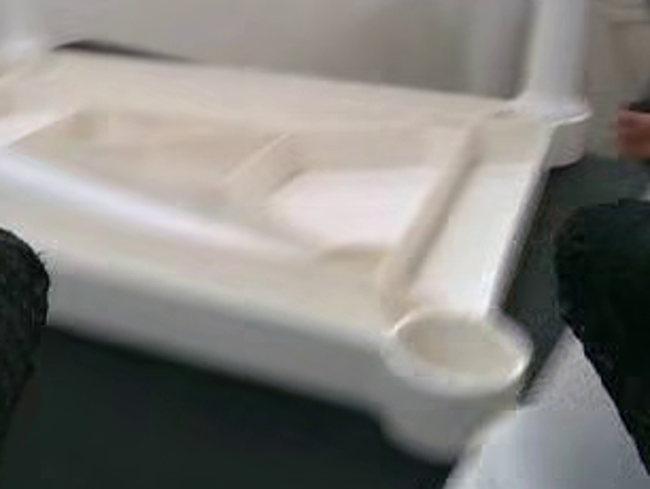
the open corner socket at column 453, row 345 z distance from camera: 33.9 centimetres
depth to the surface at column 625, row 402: 9.3 centimetres
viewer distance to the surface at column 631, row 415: 9.3 centimetres
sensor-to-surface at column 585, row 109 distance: 56.1 centimetres
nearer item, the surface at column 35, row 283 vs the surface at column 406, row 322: the surface at column 35, row 283
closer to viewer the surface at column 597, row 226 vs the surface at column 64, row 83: the surface at column 597, row 226
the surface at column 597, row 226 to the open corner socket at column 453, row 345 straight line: 24.4 centimetres
